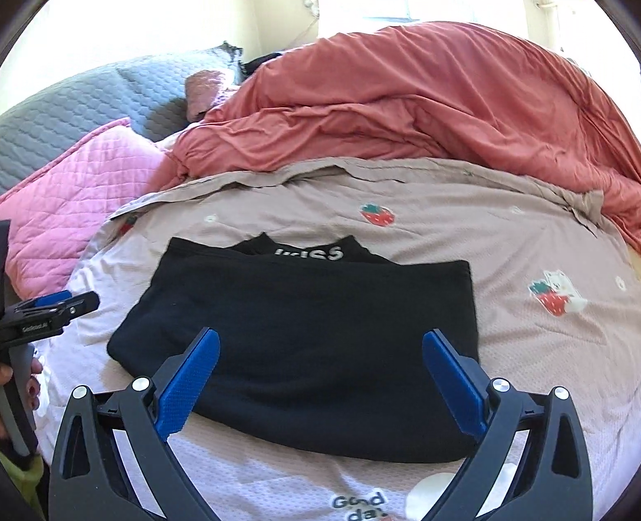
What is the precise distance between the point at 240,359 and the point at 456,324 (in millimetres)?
215

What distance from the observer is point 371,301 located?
0.866ft

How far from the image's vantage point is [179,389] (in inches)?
2.76

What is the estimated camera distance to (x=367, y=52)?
0.407 m

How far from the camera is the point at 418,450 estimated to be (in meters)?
0.145

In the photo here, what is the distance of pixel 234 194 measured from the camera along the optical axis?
1.662 ft

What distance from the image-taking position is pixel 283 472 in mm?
145

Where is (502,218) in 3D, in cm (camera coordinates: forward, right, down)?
(34.8, 31.4, -7.3)

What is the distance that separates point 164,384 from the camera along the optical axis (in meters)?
0.066

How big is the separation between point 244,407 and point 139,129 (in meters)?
1.084

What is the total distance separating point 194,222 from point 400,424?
47.1cm

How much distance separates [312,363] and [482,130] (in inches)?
21.59

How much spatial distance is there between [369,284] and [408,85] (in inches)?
17.59

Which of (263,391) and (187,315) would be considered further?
(187,315)

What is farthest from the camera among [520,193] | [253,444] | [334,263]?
[520,193]

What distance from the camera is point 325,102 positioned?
0.492 metres

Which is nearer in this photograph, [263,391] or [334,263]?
[263,391]

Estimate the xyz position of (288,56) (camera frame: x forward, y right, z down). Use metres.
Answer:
(0.475, -0.082, -0.514)

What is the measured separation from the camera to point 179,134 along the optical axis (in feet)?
2.192

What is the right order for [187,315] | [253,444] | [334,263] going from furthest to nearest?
[334,263] > [187,315] > [253,444]

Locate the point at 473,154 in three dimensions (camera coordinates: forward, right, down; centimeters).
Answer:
(43.6, 33.1, -23.0)

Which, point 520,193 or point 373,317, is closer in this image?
point 373,317

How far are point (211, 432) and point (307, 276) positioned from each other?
8.01 inches
